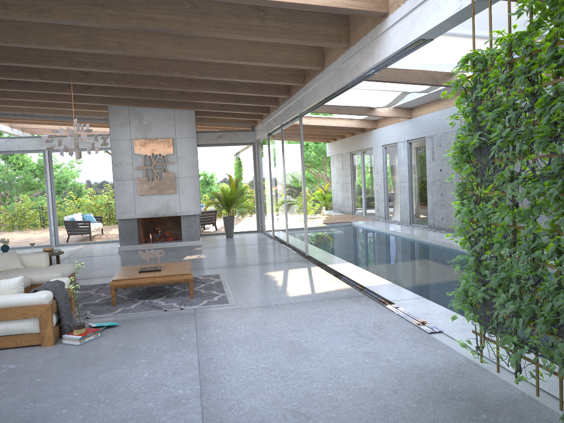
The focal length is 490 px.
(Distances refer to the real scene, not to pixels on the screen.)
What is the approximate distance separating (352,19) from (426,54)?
2.49 meters

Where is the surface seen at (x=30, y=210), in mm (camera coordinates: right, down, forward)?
(-6931, -38, 13435)

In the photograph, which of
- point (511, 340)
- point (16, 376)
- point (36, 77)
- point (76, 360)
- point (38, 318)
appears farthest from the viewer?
point (36, 77)

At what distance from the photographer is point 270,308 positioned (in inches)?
229

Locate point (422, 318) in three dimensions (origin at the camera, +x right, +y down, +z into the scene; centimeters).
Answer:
(147, 112, 511)

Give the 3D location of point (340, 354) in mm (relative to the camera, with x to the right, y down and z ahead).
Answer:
(499, 1227, 4194)

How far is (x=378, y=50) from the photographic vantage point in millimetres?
5263

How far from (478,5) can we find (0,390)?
4.66 meters

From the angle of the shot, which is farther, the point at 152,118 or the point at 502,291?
the point at 152,118

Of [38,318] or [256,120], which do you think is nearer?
[38,318]

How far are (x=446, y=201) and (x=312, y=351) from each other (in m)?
8.95

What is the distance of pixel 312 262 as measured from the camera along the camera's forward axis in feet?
29.0

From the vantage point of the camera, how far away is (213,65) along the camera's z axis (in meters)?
8.04

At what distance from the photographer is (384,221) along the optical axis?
52.0 ft

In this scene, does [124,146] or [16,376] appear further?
[124,146]

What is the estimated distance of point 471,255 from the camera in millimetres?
3700

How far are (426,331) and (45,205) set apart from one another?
11.9 metres

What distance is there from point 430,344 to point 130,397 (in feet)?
8.36

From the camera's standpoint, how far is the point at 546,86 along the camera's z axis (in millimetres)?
2937

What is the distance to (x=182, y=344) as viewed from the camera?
15.3ft

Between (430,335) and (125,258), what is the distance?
7736 millimetres

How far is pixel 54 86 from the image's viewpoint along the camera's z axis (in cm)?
976

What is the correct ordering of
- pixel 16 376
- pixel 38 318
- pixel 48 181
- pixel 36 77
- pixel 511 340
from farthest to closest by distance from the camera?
pixel 48 181
pixel 36 77
pixel 38 318
pixel 16 376
pixel 511 340
